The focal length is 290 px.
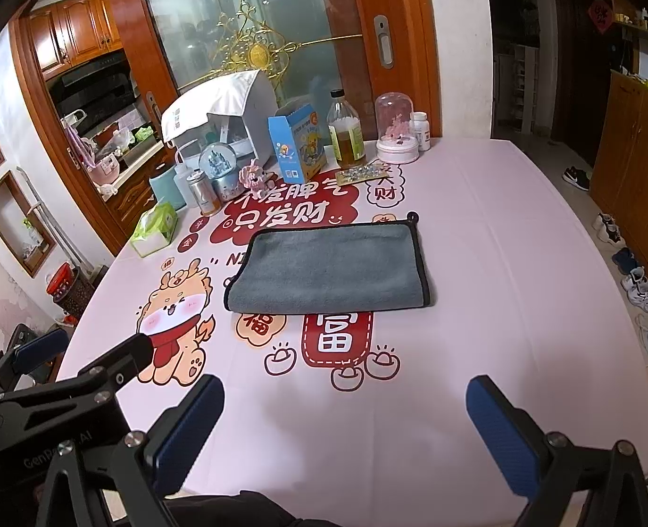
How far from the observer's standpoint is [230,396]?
1.113 ft

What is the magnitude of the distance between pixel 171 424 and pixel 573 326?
0.45m

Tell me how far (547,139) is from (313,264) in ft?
10.75

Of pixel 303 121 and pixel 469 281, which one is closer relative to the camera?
pixel 469 281

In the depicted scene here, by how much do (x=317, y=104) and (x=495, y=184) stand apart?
575 millimetres

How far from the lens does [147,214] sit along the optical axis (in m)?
0.62

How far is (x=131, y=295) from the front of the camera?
552 millimetres

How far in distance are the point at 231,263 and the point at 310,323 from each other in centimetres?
22.5

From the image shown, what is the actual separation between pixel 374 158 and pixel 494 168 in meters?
0.31

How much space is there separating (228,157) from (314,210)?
11.23 inches

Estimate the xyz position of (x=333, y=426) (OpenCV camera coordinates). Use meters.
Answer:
(0.009, 0.182, 0.286)

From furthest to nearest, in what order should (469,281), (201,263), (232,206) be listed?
(232,206) → (201,263) → (469,281)

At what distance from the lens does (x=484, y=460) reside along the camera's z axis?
8.44 inches

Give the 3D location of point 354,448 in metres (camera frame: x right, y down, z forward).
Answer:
(0.031, 0.198, 0.263)

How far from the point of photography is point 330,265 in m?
0.45

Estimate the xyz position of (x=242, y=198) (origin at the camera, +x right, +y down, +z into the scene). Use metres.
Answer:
(-0.210, -0.169, 0.709)

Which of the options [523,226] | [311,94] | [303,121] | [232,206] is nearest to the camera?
[523,226]

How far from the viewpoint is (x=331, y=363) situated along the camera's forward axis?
1.125 feet

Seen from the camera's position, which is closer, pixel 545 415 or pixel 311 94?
pixel 545 415

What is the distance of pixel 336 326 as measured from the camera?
0.38 metres

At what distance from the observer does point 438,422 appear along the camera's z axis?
10.24 inches

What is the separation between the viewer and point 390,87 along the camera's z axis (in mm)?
697

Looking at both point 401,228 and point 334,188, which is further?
point 334,188
